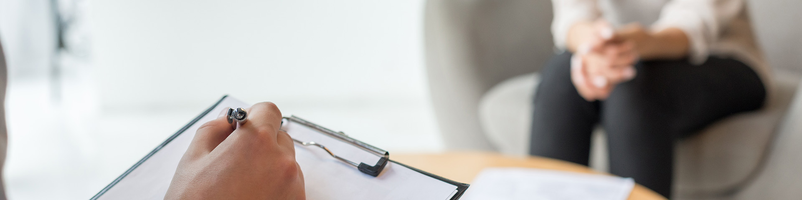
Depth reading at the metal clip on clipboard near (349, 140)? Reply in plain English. Around 64.8 cm.
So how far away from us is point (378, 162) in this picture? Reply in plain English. I'd estimate 62.7 cm.
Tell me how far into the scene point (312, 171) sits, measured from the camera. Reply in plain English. Approximately 62.8 cm.
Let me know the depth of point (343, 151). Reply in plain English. Approximately 63.9 cm.
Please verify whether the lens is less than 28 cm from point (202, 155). No.
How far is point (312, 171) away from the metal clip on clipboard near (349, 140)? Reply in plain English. Best guess: 4.8 cm.
